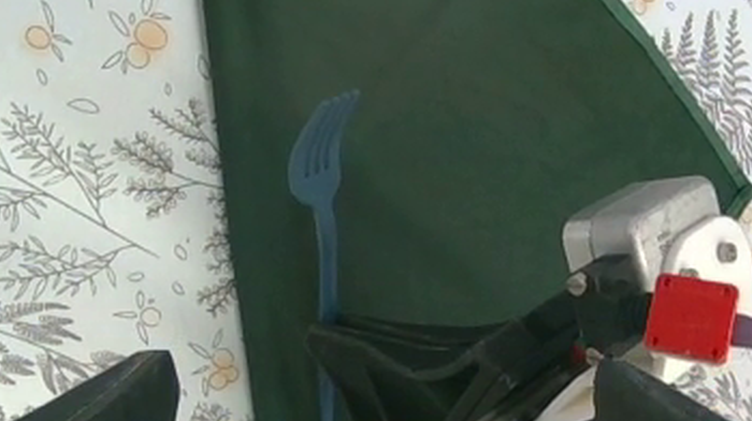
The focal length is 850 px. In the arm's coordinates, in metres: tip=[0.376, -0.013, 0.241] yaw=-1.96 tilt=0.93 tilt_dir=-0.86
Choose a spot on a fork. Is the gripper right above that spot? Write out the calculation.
Fork: pixel (312, 166)
Spot straight below the gripper: (101, 280)
Error right in the image: about 0.084 m
Error up in the image: about 0.048 m
Image right, in the arm's axes = (cos(yaw), sin(yaw)) = (cos(-1.96), sin(-1.96)) = (-0.379, -0.925)
Image up, in the arm's axes = (-sin(yaw), cos(yaw)) = (0.925, -0.379)
Move = error right * image right + error up * image up = 0.084 * (-0.379, -0.925) + 0.048 * (0.925, -0.379) = (0.013, -0.096) m
New position = tip + move = (0.376, -0.013) + (0.013, -0.096) = (0.389, -0.109) m
Distance to move = sqrt(0.013^2 + (-0.096)^2) = 0.097 m
Lined up (within 0.02 m)? 0.097 >= 0.02, so no
